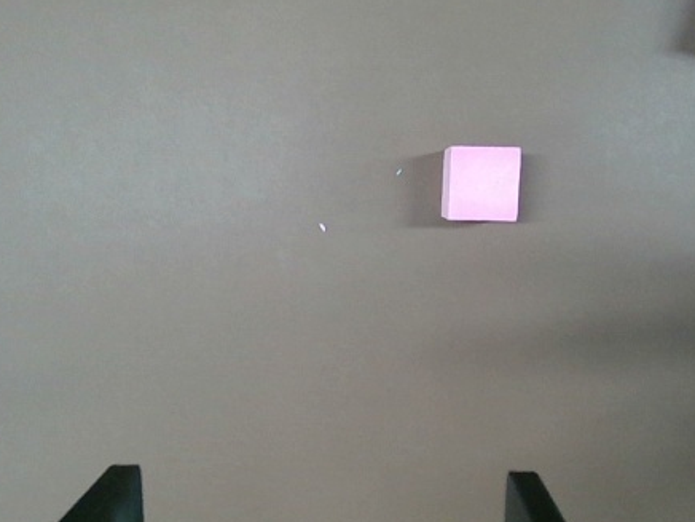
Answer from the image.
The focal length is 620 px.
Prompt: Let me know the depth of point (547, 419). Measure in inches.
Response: roughly 23.8 in

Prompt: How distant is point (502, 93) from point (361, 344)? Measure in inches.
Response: roughly 10.8 in

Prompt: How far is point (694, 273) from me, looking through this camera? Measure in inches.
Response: roughly 23.0 in

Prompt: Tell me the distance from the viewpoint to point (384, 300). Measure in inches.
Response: roughly 23.7 in

